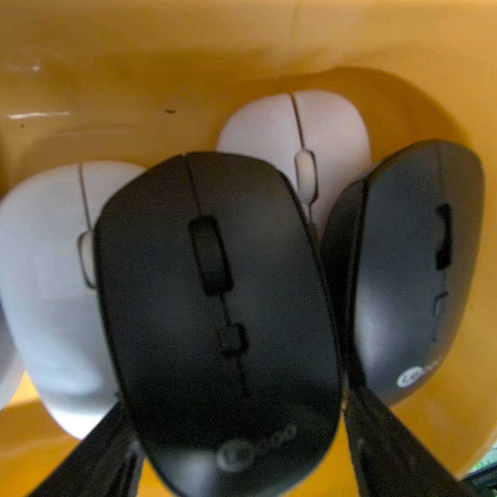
Question: Sideways distance, fingertips to the black mouse at 402,232 in centimeters? A rough figure will do. Write numbers in words.
Answer: right: four centimetres

